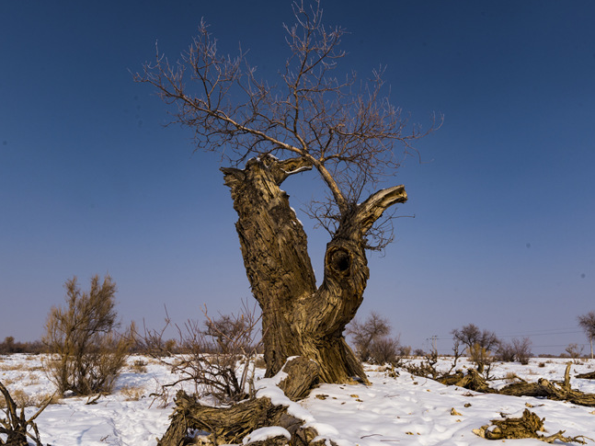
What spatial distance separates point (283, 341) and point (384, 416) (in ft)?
7.99

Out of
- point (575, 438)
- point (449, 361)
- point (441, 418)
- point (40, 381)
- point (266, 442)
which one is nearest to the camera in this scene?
point (266, 442)

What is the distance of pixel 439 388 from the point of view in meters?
7.03

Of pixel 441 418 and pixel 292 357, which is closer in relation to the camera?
pixel 441 418

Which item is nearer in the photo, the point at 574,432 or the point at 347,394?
the point at 574,432

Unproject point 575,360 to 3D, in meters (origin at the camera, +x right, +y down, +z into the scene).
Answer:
(13.04, 6.62, 17.84)

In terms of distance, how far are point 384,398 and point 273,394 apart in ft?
8.32

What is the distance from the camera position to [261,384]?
488 centimetres

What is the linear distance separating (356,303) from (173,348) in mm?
3154

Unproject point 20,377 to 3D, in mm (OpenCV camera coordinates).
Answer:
(-8738, 4901, 10928)

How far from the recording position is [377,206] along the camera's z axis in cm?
726

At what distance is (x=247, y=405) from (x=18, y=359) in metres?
23.3

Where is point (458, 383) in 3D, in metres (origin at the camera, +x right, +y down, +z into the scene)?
(3.30, 3.35, 7.64)

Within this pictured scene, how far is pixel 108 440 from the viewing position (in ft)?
13.8

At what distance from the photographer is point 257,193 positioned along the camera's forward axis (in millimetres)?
7174

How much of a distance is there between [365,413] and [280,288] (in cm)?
276

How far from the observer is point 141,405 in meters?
6.91

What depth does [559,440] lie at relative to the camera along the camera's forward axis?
3.66 metres

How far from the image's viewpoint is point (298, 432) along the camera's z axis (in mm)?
3176

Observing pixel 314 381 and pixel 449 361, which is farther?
pixel 449 361

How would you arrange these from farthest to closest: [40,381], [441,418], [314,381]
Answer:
[40,381], [314,381], [441,418]

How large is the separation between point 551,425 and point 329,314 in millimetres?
3276

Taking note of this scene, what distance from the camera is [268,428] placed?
3.13 metres
